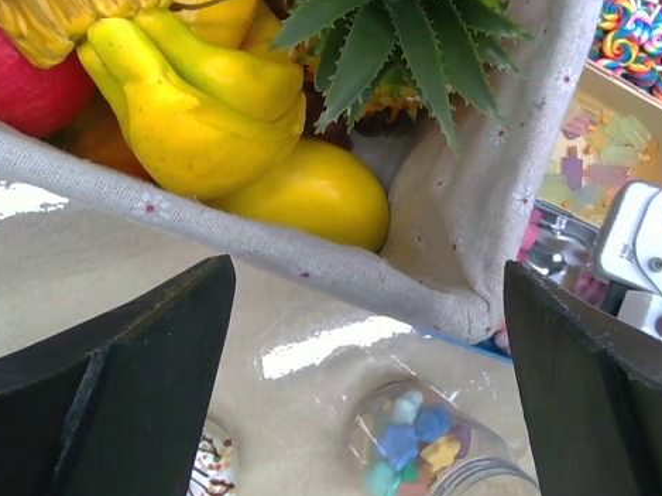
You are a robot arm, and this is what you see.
Which way must you shift to be aligned with the jar at pixel <426, 459>: left or right? Tell me briefly.

Right, that's it.

